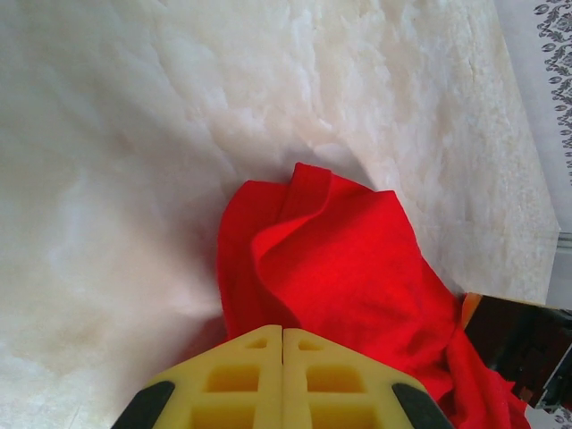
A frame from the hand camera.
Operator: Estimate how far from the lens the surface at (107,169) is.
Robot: Estimated at 14.9 cm.
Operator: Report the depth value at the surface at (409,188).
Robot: Around 32.2 cm.
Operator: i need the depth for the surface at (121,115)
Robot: 15.1 cm, roughly.
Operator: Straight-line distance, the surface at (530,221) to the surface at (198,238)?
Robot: Straight line: 65.1 cm.
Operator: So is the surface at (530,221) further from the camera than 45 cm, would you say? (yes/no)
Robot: Yes
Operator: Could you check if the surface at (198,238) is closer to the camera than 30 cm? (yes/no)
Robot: Yes
